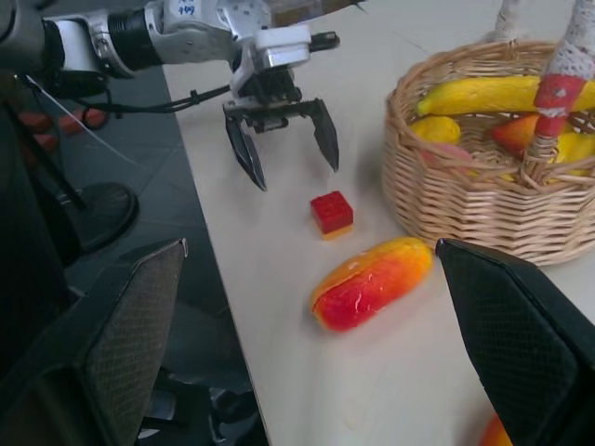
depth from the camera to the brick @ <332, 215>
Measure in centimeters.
32.6 centimeters

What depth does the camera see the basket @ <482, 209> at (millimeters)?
258 millimeters

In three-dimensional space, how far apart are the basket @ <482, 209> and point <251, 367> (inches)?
8.0 inches

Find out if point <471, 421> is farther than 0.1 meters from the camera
yes

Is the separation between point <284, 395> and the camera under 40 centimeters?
yes

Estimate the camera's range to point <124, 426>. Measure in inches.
2.5 inches

